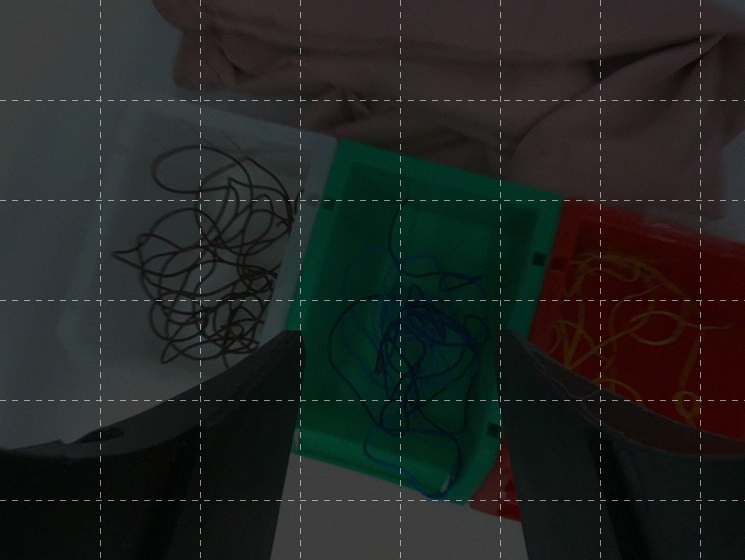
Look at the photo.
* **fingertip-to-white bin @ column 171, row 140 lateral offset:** left 13.4 cm
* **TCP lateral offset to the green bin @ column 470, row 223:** right 4.7 cm
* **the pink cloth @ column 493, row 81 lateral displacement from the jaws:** right 5.4 cm
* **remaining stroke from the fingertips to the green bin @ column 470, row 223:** 15.8 cm
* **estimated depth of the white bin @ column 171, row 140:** 29.6 cm
